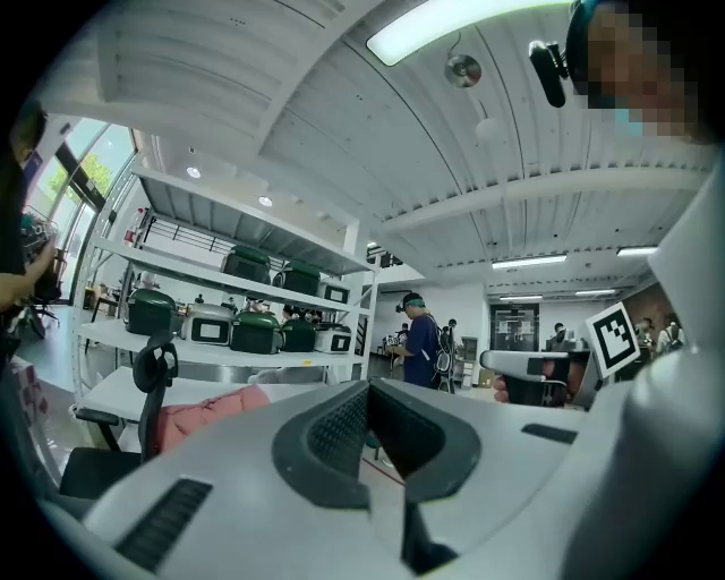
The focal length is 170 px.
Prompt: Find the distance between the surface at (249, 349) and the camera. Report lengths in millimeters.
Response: approx. 892 millimeters

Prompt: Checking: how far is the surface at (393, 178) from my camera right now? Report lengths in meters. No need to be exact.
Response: approx. 1.57 meters

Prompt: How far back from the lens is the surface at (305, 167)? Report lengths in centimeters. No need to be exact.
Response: approx. 152 centimeters

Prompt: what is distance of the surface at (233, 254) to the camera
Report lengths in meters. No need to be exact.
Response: approx. 0.89 meters

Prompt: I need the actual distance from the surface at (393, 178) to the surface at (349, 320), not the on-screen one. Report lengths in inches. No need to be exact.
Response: approx. 62 inches

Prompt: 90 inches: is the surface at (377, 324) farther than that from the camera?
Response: yes

